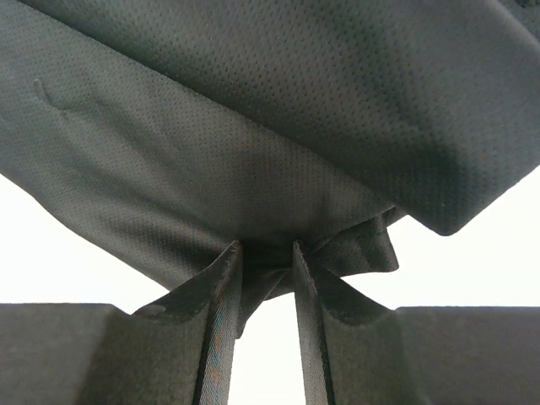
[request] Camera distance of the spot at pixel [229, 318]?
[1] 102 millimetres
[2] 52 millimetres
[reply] [1]
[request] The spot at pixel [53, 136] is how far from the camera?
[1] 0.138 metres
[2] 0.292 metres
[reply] [1]
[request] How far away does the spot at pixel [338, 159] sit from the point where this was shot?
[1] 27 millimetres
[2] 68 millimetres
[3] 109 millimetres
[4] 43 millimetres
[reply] [3]
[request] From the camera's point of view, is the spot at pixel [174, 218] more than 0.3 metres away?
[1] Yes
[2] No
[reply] [2]
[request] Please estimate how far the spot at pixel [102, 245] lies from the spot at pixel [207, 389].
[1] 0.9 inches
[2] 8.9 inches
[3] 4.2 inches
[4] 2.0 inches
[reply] [3]
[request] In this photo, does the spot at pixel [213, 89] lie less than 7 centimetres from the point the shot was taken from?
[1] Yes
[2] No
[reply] [2]
